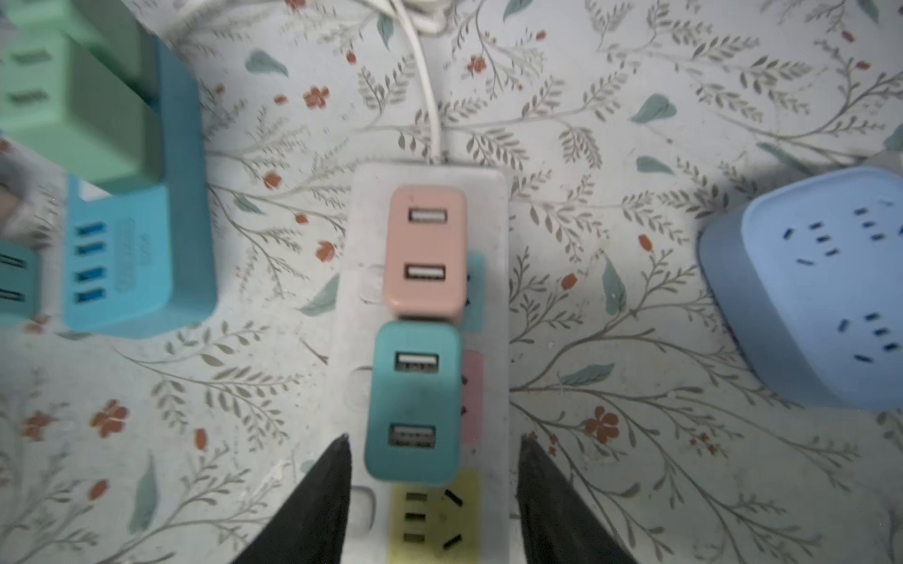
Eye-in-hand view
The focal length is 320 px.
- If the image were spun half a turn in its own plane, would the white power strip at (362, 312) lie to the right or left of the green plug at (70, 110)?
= left
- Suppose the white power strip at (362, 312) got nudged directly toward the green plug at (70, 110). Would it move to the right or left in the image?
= left
